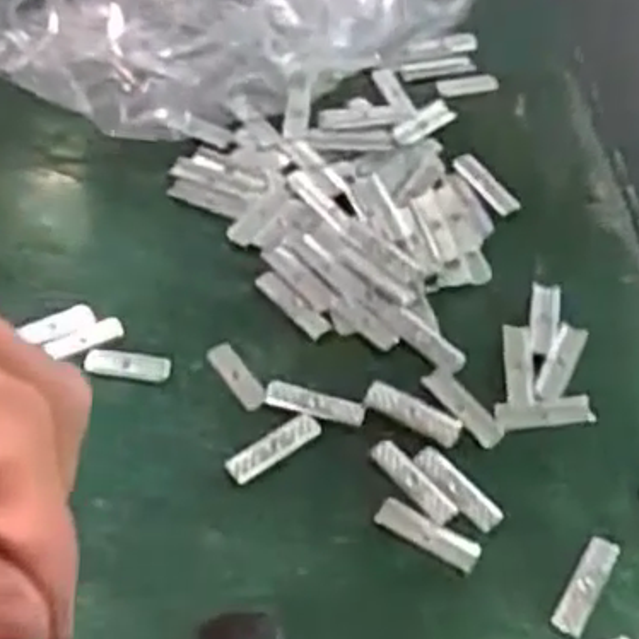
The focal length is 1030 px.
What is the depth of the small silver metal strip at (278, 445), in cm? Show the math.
Opposite edges: (229, 476), (316, 420)
Real size: about 3.1 cm
Apparent size = sqrt((316 - 229)^2 + (476 - 420)^2) = 103 px
Distance = focal length * real size / apparent size = 1030 * 3.1 / 103 = 31.0 cm
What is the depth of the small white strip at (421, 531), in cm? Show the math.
Opposite edges: (379, 507), (477, 562)
Real size: about 3.2 cm
Apparent size = sqrt((477 - 379)^2 + (562 - 507)^2) = 112 px
Distance = focal length * real size / apparent size = 1030 * 3.2 / 112 = 29.4 cm
